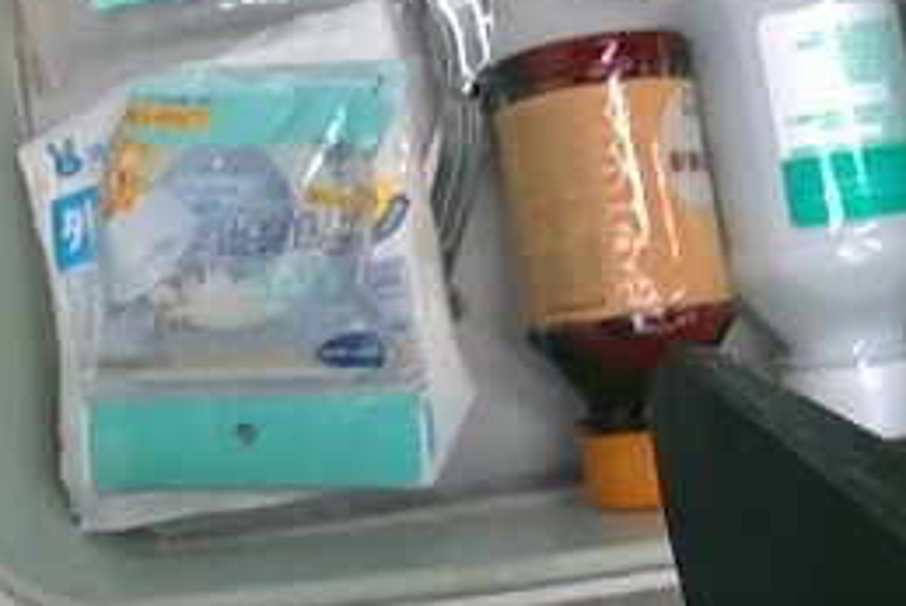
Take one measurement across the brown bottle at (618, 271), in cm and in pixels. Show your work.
True span ≈ 4.1 cm
Endpoints: (526, 287), (723, 254)
Apparent span = √((723 − 526)² + (287 − 254)²) = 200 px
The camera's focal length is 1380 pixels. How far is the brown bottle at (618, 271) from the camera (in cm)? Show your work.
Distance = focal length × true span / apparent span = 1380 × 4.1 / 200 = 28.3 cm
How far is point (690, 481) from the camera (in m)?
0.135
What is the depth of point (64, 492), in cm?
31.9
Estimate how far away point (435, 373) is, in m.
0.302
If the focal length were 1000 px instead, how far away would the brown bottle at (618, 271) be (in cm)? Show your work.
Distance = focal length × true span / apparent span = 1000 × 4.1 / 200 = 20.5 cm
